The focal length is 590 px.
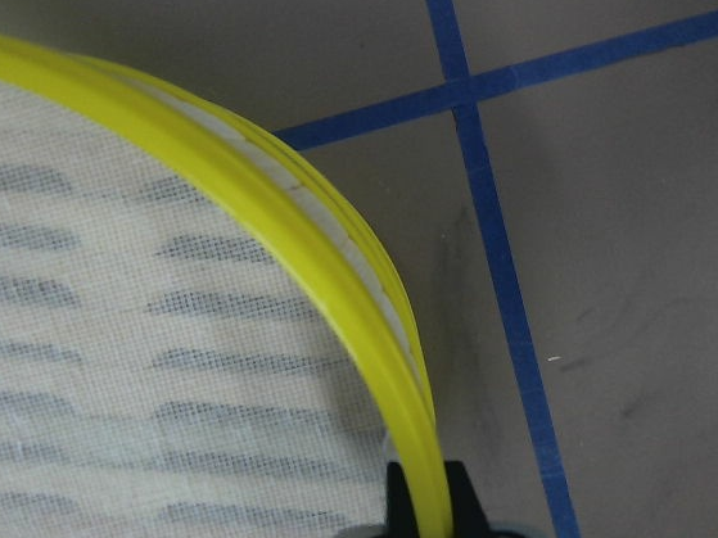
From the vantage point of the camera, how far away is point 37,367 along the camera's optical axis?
0.169 m

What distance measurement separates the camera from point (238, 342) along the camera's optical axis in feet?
0.533

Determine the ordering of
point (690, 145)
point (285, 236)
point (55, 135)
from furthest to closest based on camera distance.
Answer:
1. point (690, 145)
2. point (55, 135)
3. point (285, 236)

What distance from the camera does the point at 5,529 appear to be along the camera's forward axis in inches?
7.00

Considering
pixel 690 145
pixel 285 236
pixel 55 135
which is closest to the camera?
pixel 285 236

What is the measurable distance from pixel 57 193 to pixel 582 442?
211 mm

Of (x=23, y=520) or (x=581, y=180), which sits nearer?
(x=23, y=520)

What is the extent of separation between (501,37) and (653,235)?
100mm

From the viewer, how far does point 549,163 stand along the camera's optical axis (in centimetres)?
23.6

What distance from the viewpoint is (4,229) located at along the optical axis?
0.542 ft

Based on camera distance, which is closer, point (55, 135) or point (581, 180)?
point (55, 135)

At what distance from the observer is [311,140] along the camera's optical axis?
0.243m

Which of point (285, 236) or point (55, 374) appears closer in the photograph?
point (285, 236)

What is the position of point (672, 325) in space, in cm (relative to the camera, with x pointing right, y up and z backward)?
(12.7, -2.3, -23.5)

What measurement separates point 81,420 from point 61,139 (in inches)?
3.06

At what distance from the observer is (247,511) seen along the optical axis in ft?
0.553

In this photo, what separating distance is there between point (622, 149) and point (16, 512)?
0.803ft

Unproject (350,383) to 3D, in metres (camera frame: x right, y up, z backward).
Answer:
(-0.002, -0.030, -0.157)

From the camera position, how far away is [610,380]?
238 millimetres

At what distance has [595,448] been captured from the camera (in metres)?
0.240

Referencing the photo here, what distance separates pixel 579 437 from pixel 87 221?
199 millimetres

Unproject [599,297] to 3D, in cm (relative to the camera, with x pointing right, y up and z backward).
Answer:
(9.8, -1.1, -23.7)

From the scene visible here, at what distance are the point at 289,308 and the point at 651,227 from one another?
6.23 inches
